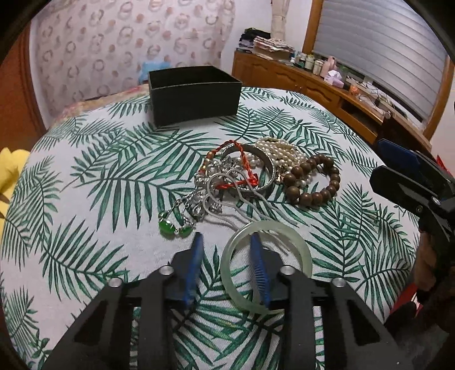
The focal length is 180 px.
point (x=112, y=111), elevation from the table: 0 mm.
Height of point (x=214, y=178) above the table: 16 mm.
